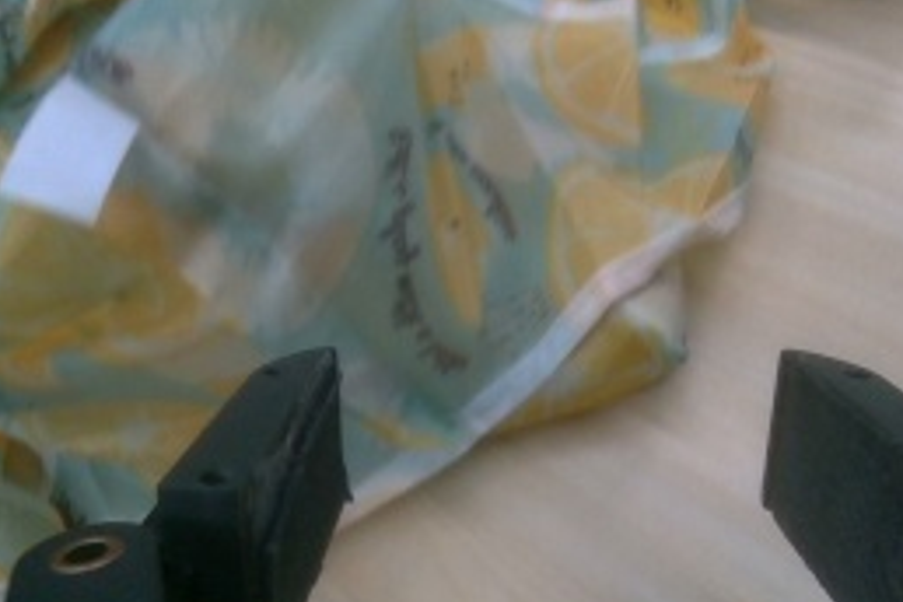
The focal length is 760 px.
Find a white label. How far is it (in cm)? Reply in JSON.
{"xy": [75, 138], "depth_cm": 14.9}
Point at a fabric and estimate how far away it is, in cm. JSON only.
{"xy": [442, 106], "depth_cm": 17.6}
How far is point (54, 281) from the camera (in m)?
0.158
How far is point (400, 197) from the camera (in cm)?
16.6
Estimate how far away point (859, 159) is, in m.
0.191
